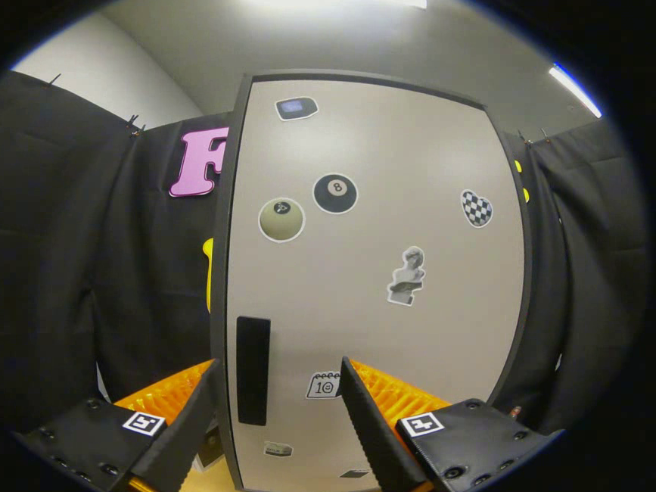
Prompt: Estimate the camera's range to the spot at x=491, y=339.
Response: The spot at x=491, y=339 sits about 23.6 cm away.

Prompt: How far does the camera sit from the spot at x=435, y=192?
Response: Its depth is about 25.0 cm.

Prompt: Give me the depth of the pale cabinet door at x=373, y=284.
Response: About 23.6 cm from the camera.

